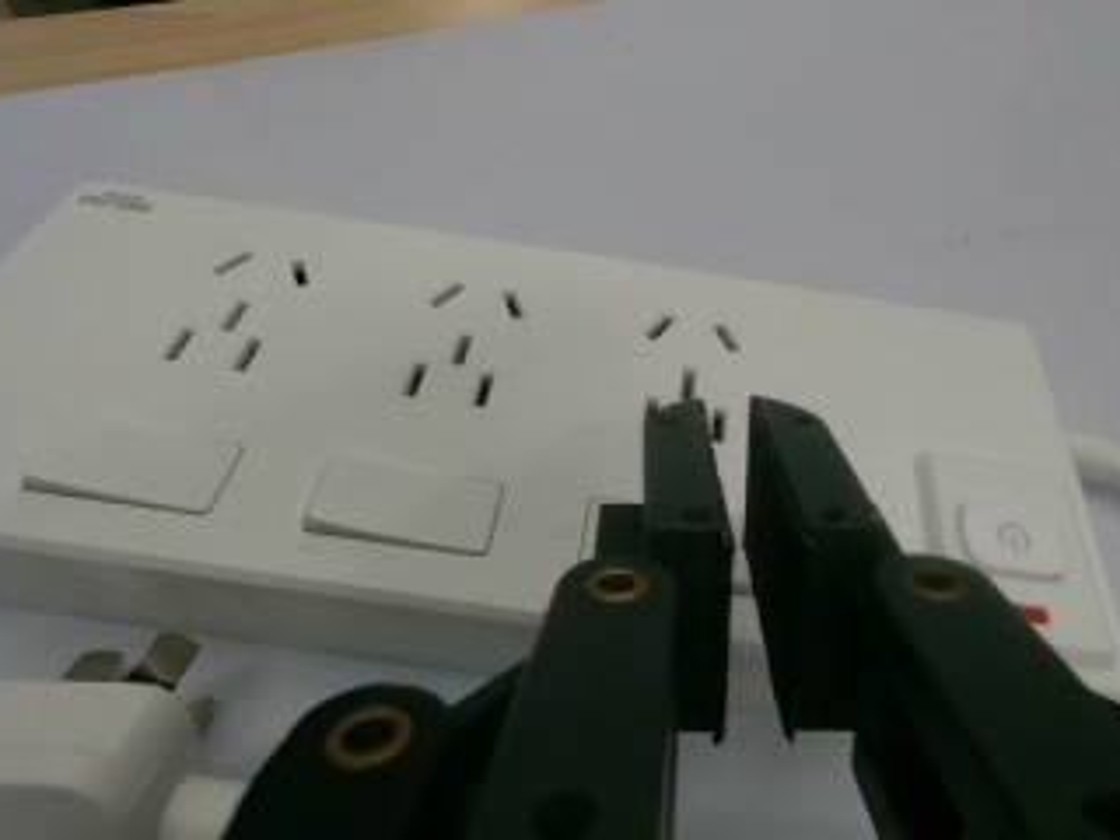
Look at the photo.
If this photo were printed across a two-page spread, which page would the power strip be on, left or right?
left

Reading the image from its left edge, does the power strip come later than the power button at (1009,533)?
no

From this camera angle, which side of the power button at (1009,533) should you search to find the plug: right or left?
left

If this image loads line by line from the bottom up, which of the plug or the power button at (1009,533) appears on screen first?
the plug

Pushing the plug from its right side in the image, would it travel toward the edge or the middle of the photo?
the edge

